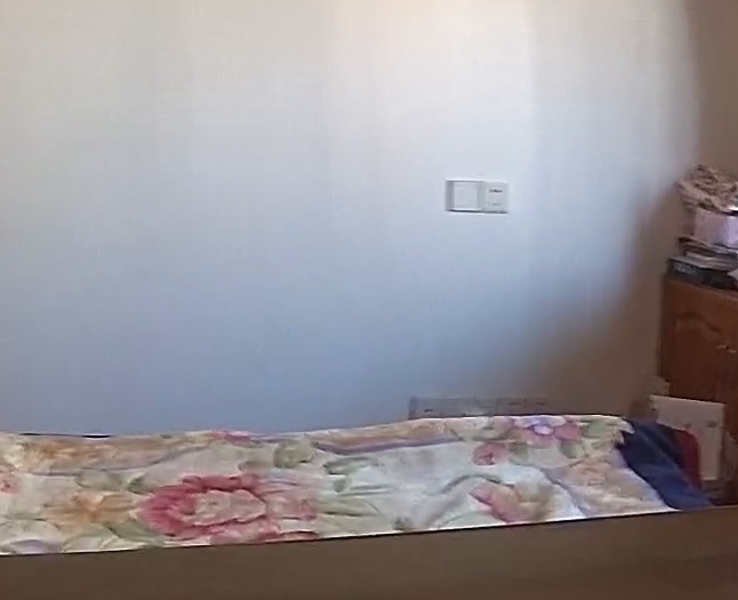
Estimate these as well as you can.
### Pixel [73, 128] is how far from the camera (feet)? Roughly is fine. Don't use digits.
seven feet

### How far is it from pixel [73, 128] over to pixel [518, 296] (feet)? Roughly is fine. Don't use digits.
four feet

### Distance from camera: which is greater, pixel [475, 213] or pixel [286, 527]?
pixel [475, 213]

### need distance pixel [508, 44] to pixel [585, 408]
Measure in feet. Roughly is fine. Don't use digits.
four feet

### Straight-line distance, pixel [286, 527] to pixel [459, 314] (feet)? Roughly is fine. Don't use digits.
four feet

